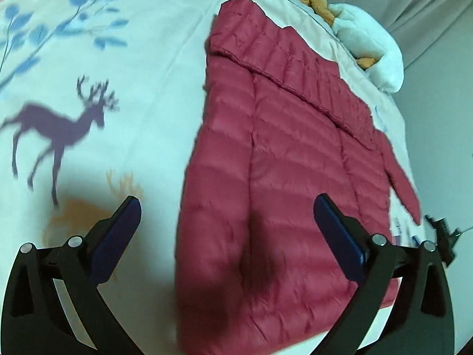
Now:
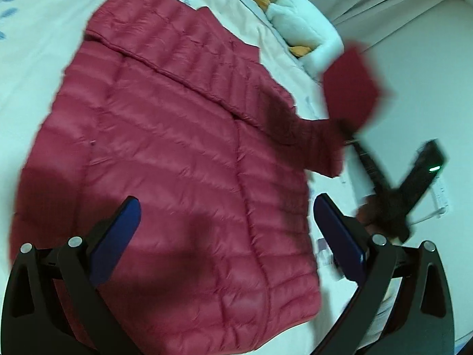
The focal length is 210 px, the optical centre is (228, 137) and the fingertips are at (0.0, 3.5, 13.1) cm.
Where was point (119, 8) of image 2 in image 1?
[237, 29]
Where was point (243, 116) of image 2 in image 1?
[343, 125]
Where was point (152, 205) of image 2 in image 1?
[306, 196]
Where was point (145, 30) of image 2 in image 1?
[263, 50]
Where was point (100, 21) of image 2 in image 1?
[225, 40]
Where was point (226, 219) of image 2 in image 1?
[349, 208]
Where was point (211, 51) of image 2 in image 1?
[311, 69]
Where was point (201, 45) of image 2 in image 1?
[303, 63]
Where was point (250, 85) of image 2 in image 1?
[343, 98]
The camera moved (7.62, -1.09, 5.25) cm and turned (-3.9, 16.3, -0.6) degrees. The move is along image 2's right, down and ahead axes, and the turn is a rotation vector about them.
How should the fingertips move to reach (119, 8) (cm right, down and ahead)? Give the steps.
Same point in image 1: (237, 29)
Lens distortion: too large to triangulate
Estimated depth: about 19.8 cm
Right of the camera: about -13.5 cm
Down from the camera: about -16.1 cm
Offset = (right, down, depth) - fingertips = (-13.5, -16.1, 19.8) - (0.0, 3.5, 13.1) = (-13.5, -19.6, 6.7) cm
Between the fingers? no
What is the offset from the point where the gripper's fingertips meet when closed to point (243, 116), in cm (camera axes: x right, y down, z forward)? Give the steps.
Same point in image 1: (343, 125)
Lens distortion: too large to triangulate
Estimated depth: about 30.7 cm
Right of the camera = (x - centre x) * depth / focal length = (243 - 228) * 30.7 / 210 = 2.2 cm
Down from the camera = (y - centre y) * depth / focal length = (116 - 137) * 30.7 / 210 = -3.1 cm
Offset = (right, down, depth) - fingertips = (2.2, -3.1, 30.7) - (0.0, 3.5, 13.1) = (2.2, -6.6, 17.6) cm
Between the fingers? no
